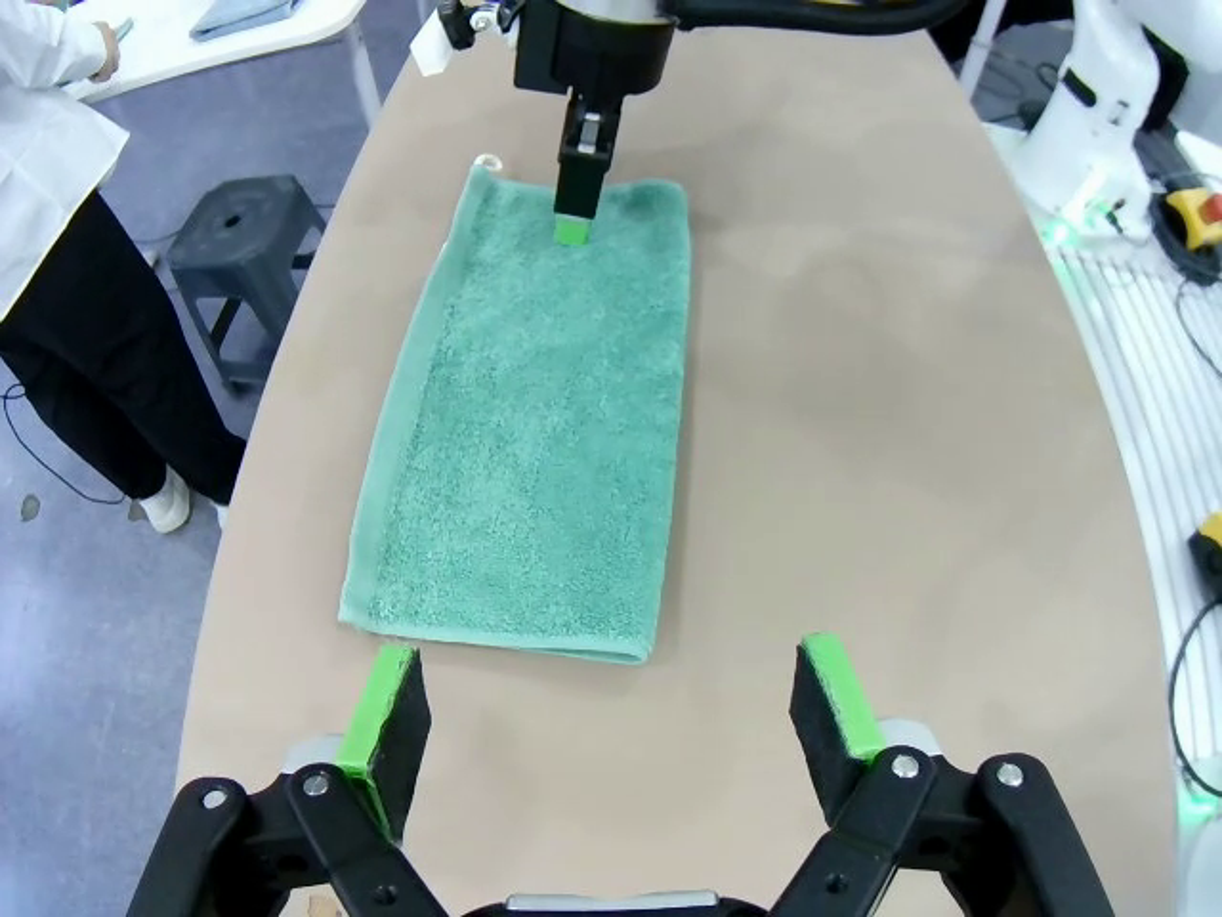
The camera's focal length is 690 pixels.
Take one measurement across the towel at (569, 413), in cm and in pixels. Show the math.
Physical size ≈ 18.2 cm
Edge pixels: (388, 393), (678, 426)
Apparent size = √((678 − 388)² + (426 − 393)²) = 292 px
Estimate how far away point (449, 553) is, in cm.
37.4
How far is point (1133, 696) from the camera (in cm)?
32.3
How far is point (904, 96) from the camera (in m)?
0.59
